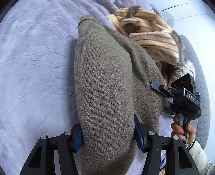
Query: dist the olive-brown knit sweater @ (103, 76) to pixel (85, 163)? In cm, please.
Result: 10.8 centimeters
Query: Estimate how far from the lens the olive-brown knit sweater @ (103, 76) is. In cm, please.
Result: 9.5 centimeters
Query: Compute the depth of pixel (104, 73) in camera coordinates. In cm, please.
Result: 9.7 centimeters
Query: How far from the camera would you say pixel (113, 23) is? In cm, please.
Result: 25.5 centimeters
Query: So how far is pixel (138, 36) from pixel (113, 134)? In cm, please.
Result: 25.8 centimeters
